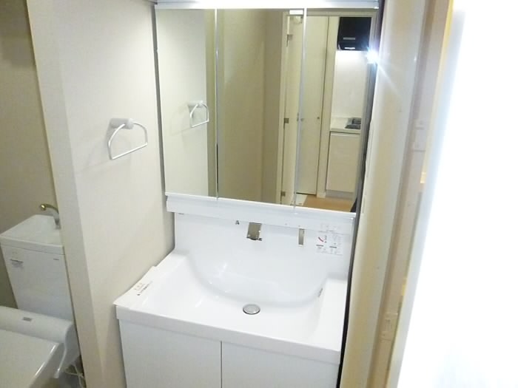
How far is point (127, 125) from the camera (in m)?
1.139
